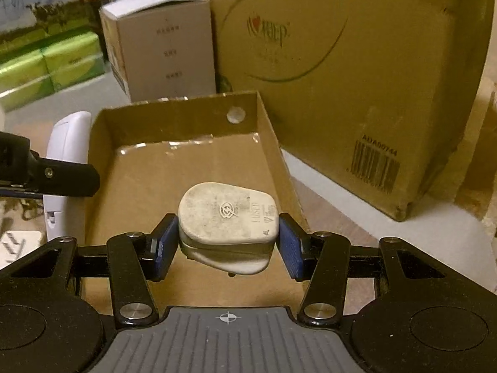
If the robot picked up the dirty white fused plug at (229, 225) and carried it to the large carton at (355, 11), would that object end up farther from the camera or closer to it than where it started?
farther
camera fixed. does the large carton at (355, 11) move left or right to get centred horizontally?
left
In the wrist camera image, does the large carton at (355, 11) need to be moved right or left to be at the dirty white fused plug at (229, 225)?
left
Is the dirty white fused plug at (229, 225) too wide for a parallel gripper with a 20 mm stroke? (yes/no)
Yes
